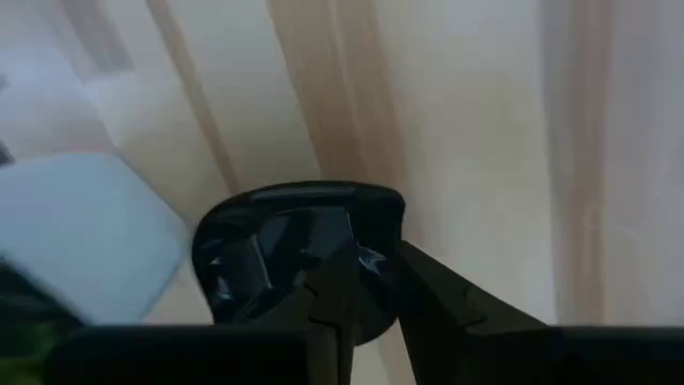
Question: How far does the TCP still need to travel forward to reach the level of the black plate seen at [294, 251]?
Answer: ~2.2 centimetres

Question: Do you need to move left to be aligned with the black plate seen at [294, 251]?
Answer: yes

